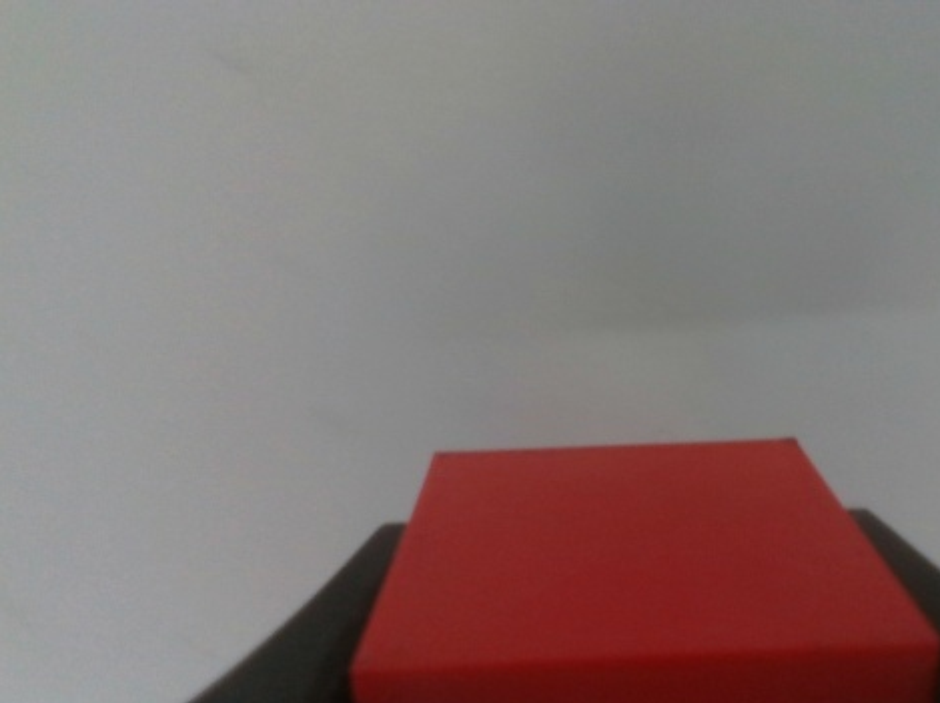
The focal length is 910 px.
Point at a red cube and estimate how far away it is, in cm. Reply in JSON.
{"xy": [630, 581], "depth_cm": 9.6}
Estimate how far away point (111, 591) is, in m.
0.179
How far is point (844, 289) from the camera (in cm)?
18.1
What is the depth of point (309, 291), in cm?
17.0
